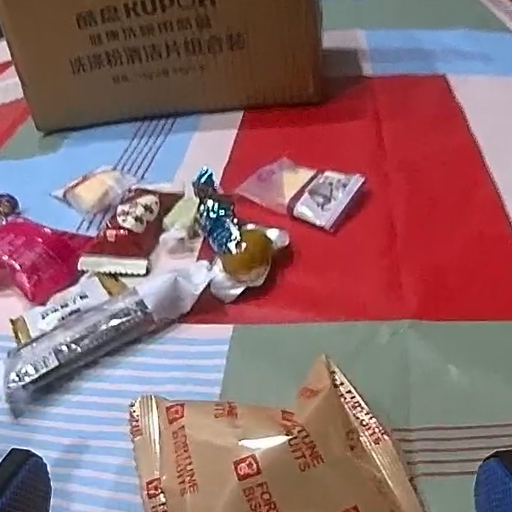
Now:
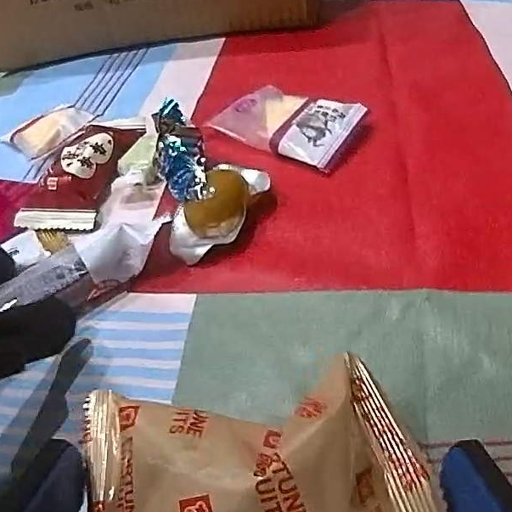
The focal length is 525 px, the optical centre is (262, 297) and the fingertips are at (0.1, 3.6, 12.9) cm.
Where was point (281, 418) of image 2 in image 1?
[292, 402]
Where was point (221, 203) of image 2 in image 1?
[251, 255]
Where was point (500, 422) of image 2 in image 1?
[461, 413]
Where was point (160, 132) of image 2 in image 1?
[199, 196]
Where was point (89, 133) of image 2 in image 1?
[138, 195]
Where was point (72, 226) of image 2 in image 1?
[127, 270]
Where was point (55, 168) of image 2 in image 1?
[112, 223]
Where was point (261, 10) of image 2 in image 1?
[274, 88]
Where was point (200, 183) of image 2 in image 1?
[235, 240]
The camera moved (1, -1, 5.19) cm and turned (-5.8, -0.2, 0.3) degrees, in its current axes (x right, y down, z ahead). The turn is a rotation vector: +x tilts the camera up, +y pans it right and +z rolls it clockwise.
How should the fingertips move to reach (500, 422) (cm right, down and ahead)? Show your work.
In image 1: (461, 413)
Lens distortion: large, but it mostly cancels out here
With the camera's turn undone = (461, 413) rotated by (5.8, 0.2, -0.3) degrees = (460, 357)
Parallax in y = 357 - 422 = -65 px
Pixels from centre = 357 - 297 = 60 px
Depth = (focal length × move down - pixels from centre × move ahead) / parallax = (525 × (-1) - 60 × 5.19) / (-65) = (-525 - 311.4) / (-65) = -836.4 / (-65) = 12.9 cm
Right of the camera ≈ 6.5 cm
Down from the camera ≈ 3.4 cm
Offset = (right, down, depth) - fingertips = (6.5, 3.4, 12.9) - (0.1, 3.6, 12.9) = (6.4, -0.2, 0.0) cm
Would the fingertips close on that exact spot? no
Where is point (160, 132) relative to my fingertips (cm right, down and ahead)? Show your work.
In image 1: (199, 196)
Lens distortion: too large to triangulate
Estimated depth ≈ 20.0 cm
Right of the camera ≈ -4.1 cm
Down from the camera ≈ -6.6 cm
Offset = (right, down, depth) - fingertips = (-4.1, -6.6, 20.0) - (0.1, 3.6, 12.9) = (-4.2, -10.2, 7.1) cm
Would the fingertips close on that exact spot? no
